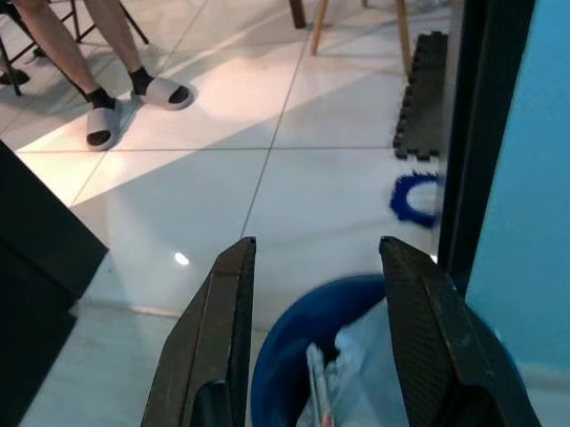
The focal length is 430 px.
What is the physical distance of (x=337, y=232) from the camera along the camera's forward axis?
37.20 inches

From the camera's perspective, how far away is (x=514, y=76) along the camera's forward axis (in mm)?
281

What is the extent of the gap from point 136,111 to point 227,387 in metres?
1.48

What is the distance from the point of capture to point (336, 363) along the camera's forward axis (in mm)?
556

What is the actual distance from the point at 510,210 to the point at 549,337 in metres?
0.27

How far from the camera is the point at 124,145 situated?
51.87 inches

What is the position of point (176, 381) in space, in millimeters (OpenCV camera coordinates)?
(-18, 27, 70)

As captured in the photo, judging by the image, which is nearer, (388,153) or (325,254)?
(325,254)

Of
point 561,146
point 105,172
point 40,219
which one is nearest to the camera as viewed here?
point 561,146

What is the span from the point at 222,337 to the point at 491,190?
1.176 ft

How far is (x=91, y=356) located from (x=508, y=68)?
91.4cm

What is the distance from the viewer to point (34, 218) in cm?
85.7

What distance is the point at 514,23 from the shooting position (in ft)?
0.84

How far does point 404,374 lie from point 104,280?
1.03 metres

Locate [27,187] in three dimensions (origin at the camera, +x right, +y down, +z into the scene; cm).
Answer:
(-51.3, -5.2, 84.3)

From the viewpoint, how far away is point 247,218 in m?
1.03

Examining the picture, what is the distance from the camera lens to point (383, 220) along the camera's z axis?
3.075 feet

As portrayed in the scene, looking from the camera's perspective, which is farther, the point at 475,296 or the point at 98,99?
the point at 98,99

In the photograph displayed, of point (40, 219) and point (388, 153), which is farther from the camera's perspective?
point (388, 153)

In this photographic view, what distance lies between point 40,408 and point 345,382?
662 mm

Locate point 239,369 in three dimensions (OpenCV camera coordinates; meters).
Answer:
(-0.008, 0.028, 0.078)

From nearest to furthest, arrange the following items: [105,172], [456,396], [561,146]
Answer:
[456,396], [561,146], [105,172]

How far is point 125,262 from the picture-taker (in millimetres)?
1027
